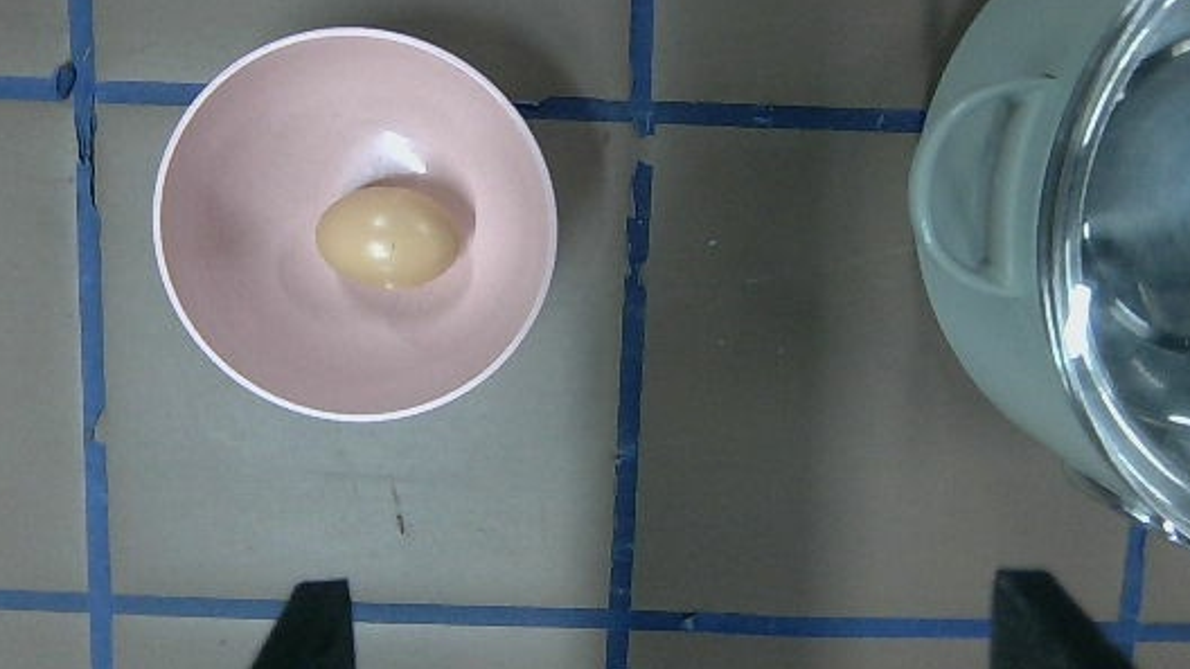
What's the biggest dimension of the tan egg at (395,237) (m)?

0.06 m

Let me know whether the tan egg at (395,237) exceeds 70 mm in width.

no

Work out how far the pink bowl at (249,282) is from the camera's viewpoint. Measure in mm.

431 mm

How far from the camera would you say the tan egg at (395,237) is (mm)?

416 mm

